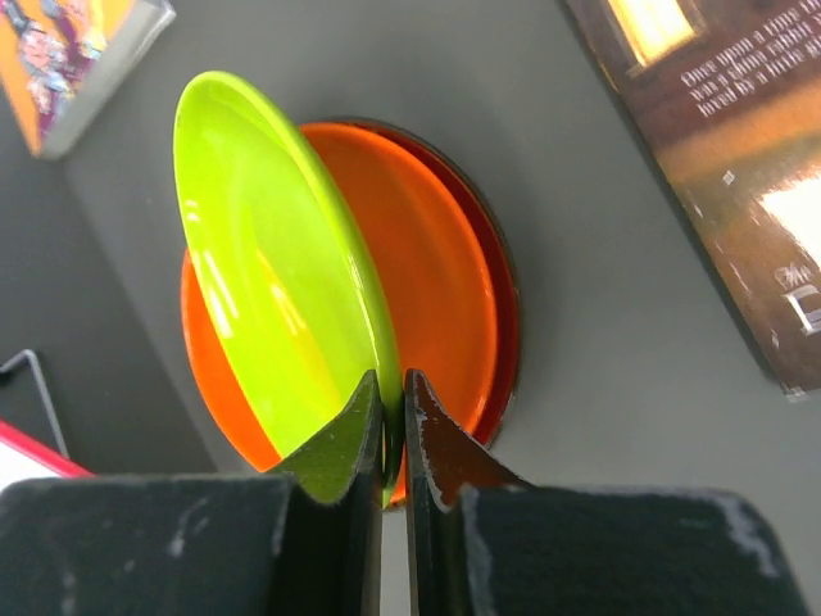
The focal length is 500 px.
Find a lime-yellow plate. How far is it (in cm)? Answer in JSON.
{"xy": [284, 266], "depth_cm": 19.6}
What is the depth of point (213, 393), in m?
0.224
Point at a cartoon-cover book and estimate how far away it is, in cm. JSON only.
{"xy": [55, 41], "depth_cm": 26.9}
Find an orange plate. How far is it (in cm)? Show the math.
Position in the image: (228, 410)
Endpoints: (194, 374), (226, 360)
Size in the image = √((226 − 194)² + (374 − 360)²) = 35 px
Real size ≈ 1.6 cm
Depth = focal length × real size ÷ size in the image = 500 × 1.6 ÷ 35 = 22.9 cm
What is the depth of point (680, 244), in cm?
15.9
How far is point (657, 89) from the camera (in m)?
0.146
